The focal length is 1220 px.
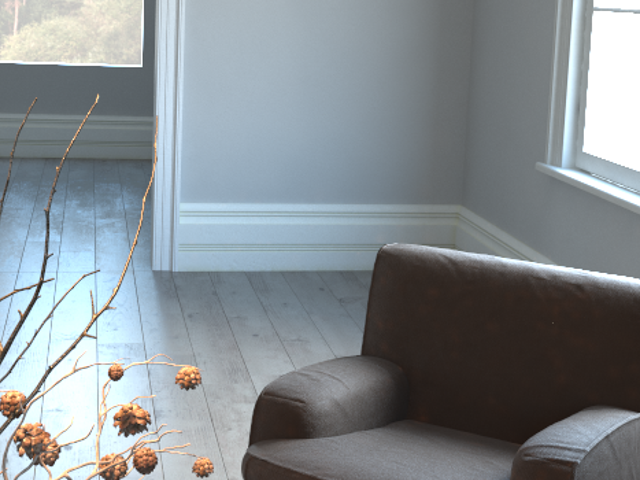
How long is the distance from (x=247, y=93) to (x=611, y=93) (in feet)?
6.53

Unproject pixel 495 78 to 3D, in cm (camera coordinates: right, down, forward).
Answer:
(88, -81, 605)

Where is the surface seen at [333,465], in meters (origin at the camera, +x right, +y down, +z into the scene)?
(0.03, 0.49, 2.72)

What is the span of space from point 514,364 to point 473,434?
22 cm

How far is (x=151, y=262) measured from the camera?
21.1 ft

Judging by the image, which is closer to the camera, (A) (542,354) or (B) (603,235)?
(A) (542,354)

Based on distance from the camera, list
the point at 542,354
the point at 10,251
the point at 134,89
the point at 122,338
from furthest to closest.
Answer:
the point at 134,89 → the point at 10,251 → the point at 122,338 → the point at 542,354

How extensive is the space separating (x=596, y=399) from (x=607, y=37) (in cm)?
248

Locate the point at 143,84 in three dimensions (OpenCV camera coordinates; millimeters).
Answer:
(-1475, -1302, 10147)

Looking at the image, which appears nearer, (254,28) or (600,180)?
(600,180)

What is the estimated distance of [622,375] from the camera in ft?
9.79

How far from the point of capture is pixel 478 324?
3.16m

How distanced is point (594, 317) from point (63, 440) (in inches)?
73.6

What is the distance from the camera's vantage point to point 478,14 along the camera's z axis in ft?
20.7

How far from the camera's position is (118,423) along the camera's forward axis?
143cm

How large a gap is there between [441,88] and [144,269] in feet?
6.03

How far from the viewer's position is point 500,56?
5.97 meters

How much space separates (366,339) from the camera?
11.0 feet

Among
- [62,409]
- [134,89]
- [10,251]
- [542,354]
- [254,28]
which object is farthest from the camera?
[134,89]

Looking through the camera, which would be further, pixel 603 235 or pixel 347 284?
pixel 347 284

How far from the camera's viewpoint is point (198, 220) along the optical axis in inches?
250

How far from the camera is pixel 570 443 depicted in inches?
103

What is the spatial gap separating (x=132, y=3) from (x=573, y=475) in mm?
10448
